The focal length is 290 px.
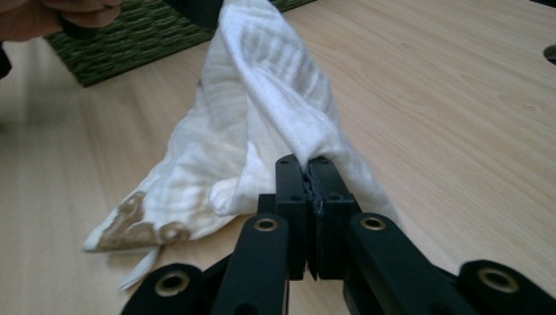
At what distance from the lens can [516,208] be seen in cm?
18.7

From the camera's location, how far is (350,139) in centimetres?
23.6

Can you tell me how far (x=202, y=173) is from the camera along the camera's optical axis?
0.180 metres

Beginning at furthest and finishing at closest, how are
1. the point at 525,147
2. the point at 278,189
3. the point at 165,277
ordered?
the point at 525,147, the point at 278,189, the point at 165,277

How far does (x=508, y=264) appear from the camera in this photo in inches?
6.53

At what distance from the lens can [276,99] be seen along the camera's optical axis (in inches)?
4.44

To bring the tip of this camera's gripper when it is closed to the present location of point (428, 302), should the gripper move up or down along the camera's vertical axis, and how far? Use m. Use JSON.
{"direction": "down", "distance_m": 0.017}

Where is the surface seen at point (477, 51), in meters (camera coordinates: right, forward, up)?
(0.209, 0.295, 0.110)

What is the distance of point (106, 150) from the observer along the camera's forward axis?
256 mm

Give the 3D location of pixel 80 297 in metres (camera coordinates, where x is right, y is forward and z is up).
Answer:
(-0.124, 0.177, -0.088)

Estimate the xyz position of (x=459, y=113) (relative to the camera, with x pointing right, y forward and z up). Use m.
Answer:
(0.157, 0.244, 0.038)

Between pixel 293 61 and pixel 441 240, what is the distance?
143 millimetres

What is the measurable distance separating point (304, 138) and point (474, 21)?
0.351 meters

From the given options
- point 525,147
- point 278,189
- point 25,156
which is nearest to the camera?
point 278,189

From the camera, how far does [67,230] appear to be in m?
0.209

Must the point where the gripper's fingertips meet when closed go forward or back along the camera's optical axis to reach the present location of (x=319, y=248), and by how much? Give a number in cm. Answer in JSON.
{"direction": "back", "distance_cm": 3.7}

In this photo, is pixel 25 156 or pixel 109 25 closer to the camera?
pixel 25 156

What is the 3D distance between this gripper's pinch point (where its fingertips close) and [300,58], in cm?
6.7

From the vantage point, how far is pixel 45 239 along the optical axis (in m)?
0.205

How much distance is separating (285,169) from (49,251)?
0.204 metres

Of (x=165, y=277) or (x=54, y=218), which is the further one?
(x=54, y=218)

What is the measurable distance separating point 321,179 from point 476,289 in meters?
0.044

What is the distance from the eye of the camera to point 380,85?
27.5cm

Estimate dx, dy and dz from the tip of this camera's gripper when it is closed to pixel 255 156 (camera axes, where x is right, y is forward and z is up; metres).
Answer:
(-0.021, 0.038, 0.007)

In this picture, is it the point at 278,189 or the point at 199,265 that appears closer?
the point at 278,189

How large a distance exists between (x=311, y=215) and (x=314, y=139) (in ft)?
0.110

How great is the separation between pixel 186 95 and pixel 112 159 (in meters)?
0.096
